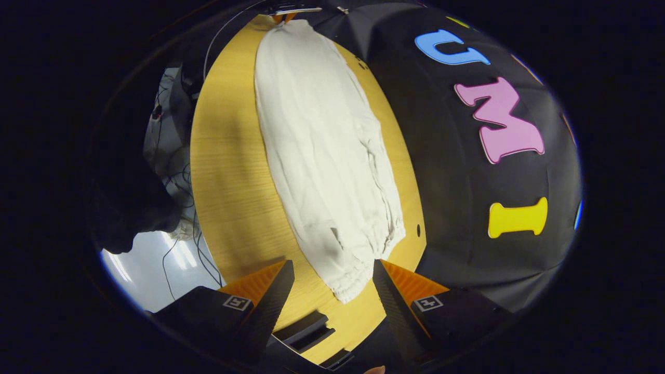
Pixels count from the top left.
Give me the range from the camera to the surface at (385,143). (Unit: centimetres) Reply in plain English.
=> 44.1 centimetres, roughly.
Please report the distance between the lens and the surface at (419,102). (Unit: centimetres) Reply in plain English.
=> That's 55.5 centimetres.
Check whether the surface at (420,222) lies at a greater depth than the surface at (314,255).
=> yes
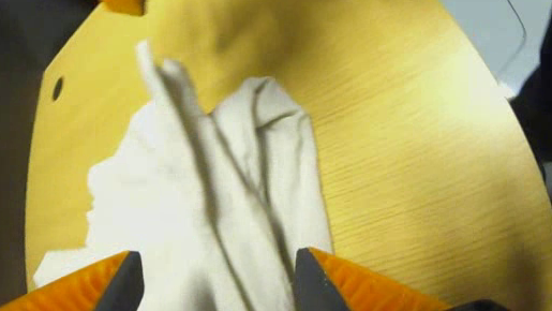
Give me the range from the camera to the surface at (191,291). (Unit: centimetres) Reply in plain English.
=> 21.7 centimetres, roughly.
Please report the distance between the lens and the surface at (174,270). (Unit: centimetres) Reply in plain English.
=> That's 23.3 centimetres.
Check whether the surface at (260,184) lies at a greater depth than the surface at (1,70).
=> no
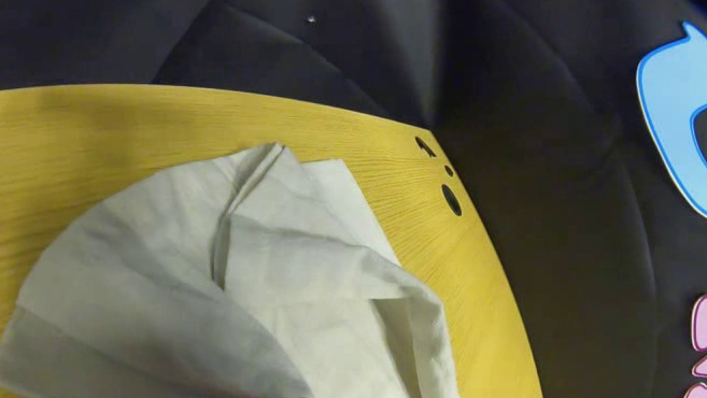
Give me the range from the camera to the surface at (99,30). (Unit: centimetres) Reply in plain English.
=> 36.1 centimetres, roughly.
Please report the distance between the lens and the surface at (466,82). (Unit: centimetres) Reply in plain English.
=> That's 56.6 centimetres.
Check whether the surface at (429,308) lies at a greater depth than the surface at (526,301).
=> no
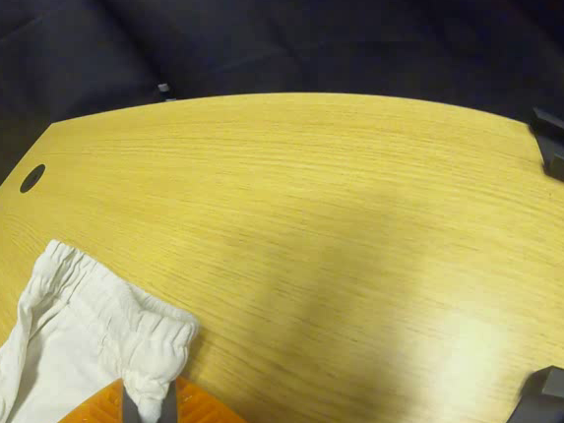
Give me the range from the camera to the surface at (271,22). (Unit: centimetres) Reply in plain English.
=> 45.2 centimetres, roughly.
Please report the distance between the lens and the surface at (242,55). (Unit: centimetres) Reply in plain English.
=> That's 50.8 centimetres.
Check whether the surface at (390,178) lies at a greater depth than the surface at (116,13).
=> no
